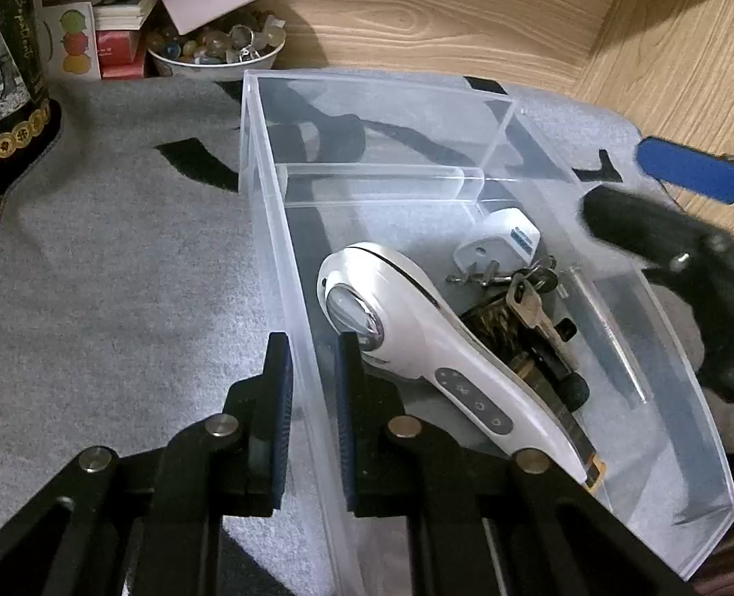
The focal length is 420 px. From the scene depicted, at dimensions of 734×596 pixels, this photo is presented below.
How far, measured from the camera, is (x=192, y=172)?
0.218 meters

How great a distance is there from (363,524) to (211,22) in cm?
31.5

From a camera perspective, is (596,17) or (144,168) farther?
(596,17)

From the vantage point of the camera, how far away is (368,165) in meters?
0.231

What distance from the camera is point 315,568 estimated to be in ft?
0.435

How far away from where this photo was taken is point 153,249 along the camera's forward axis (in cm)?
18.7

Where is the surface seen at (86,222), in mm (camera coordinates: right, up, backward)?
(-147, 36, -181)

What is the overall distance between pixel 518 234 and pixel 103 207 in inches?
8.65

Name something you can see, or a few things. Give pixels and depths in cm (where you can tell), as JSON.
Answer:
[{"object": "clear plastic box", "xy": [274, 238]}, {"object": "grey mat", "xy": [115, 278], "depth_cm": 17.2}, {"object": "white plug adapter", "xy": [503, 238], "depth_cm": 20.1}]

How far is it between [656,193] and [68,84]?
54.5cm

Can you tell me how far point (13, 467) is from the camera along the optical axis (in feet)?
0.369

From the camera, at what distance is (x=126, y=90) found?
0.206 meters

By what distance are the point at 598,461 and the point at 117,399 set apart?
0.221 m

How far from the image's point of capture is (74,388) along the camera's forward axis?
14.0 centimetres

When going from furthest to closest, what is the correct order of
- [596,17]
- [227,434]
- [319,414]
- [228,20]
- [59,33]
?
[596,17]
[228,20]
[59,33]
[319,414]
[227,434]

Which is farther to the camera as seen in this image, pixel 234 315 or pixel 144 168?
pixel 144 168

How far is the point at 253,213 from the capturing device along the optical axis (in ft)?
0.655

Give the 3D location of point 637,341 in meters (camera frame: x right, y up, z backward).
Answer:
(0.184, -0.036, -0.238)
